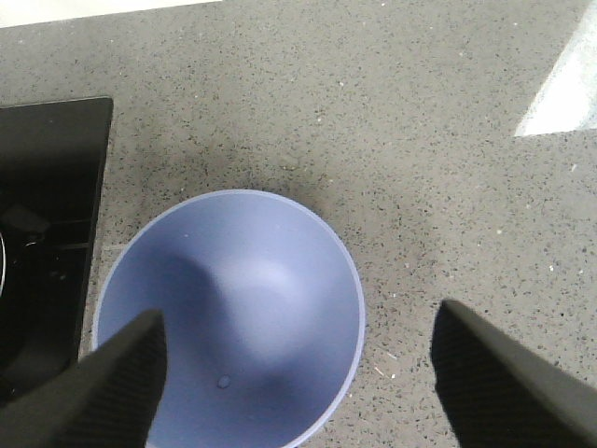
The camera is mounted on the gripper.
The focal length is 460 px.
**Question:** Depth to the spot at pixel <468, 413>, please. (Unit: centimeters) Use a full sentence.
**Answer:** The spot at pixel <468, 413> is at a depth of 9.7 cm.

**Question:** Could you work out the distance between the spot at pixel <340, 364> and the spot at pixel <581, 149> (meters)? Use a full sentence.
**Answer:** The 3D distance between the spot at pixel <340, 364> and the spot at pixel <581, 149> comes to 0.256 m.

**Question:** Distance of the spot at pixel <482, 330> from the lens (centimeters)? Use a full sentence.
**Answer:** The range from the camera to the spot at pixel <482, 330> is 9.6 cm.

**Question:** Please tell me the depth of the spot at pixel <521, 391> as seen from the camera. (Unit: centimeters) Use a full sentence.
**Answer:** The spot at pixel <521, 391> has a depth from the camera of 7.6 cm.

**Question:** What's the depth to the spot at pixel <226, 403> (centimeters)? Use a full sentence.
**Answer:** The depth of the spot at pixel <226, 403> is 28.3 cm.

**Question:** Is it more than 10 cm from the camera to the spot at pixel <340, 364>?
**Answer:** Yes

